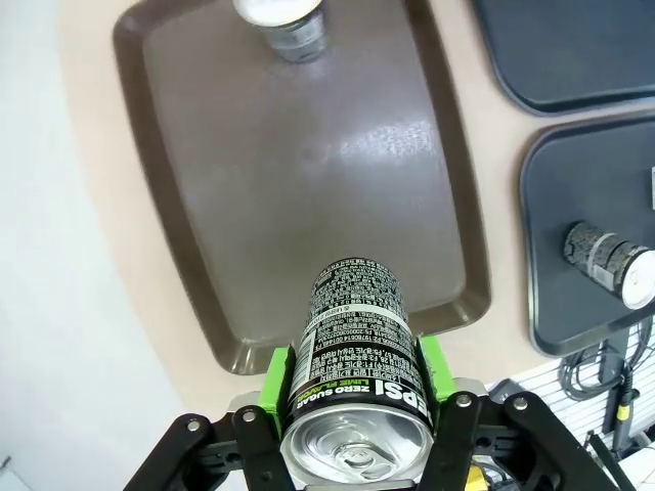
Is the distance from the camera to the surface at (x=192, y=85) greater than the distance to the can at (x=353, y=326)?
yes
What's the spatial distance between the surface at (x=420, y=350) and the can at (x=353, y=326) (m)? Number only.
0.028
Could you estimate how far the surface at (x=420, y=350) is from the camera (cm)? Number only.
13.3
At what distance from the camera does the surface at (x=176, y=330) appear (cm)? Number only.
38.9
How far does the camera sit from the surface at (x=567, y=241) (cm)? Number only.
33.2
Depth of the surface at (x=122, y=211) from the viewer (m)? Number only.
0.341
